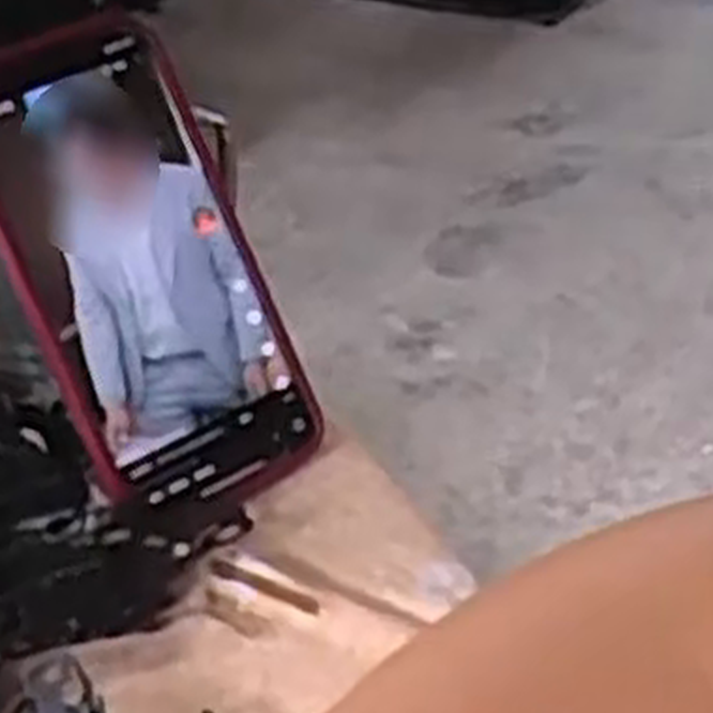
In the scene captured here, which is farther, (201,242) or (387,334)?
(387,334)

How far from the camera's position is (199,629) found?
42.7cm

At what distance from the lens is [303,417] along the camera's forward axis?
0.473m

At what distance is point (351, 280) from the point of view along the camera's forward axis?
5.612 ft

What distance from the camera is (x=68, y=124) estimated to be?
43.9cm

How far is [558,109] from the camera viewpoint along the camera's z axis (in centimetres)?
201.8

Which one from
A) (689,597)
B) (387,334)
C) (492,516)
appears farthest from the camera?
(387,334)

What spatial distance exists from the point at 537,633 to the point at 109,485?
0.159 meters

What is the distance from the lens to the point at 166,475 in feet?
1.483

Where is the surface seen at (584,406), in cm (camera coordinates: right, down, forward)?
(25.3, 5.5, 163.2)

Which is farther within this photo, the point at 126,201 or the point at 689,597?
the point at 126,201

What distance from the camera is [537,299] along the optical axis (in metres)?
1.731

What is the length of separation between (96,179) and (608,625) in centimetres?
20.6

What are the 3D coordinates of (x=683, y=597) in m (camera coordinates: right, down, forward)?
(0.078, 0.057, 0.353)

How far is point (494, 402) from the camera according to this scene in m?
1.616

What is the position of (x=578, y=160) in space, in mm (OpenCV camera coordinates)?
(295, -261, 1922)

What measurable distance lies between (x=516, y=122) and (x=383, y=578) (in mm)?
1608

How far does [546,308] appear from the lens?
1723mm

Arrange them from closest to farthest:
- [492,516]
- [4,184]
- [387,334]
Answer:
[4,184] < [492,516] < [387,334]

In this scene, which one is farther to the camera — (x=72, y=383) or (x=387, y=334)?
(x=387, y=334)

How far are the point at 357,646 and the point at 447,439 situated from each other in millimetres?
1156

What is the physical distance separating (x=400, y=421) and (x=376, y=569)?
113.5cm

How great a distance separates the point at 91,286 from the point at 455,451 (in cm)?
114.0
